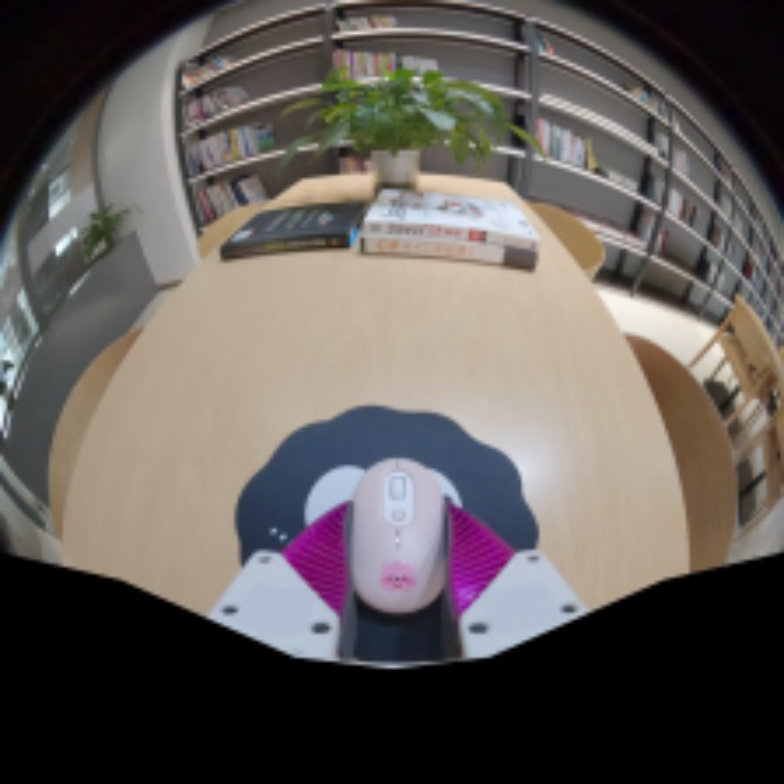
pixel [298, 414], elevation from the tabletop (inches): 0.0
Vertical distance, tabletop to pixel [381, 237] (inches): 1.2
